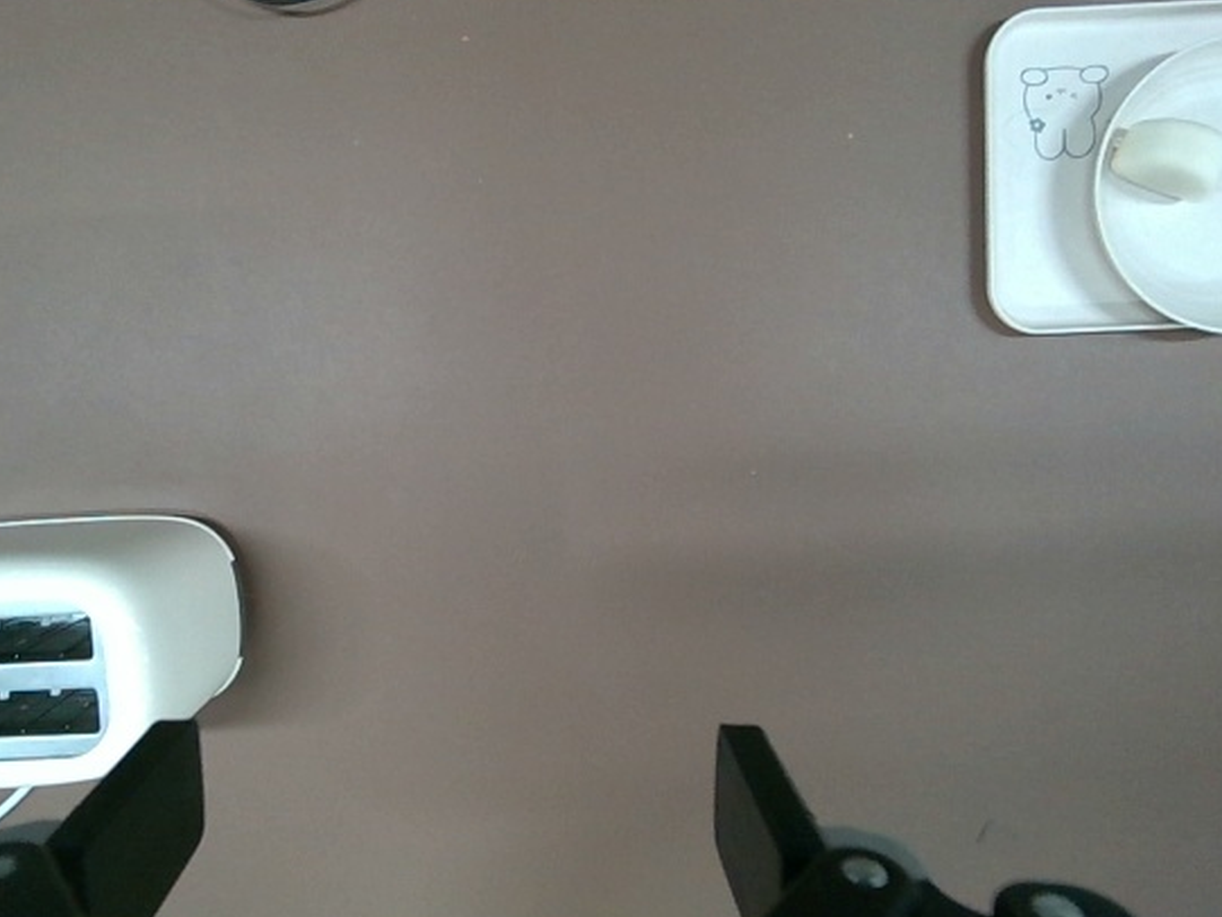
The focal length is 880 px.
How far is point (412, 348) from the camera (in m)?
0.621
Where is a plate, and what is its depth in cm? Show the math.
Pixel: (1182, 258)
Endpoints: (1161, 62), (1161, 312)
Size in the image = 312 - 62 = 250 px
Real size ≈ 17.1 cm
Distance from the camera = focal length · real size / size in the image = 880 · 17.1 / 250 = 60.2 cm
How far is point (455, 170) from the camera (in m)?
0.613
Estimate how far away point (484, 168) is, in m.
0.613
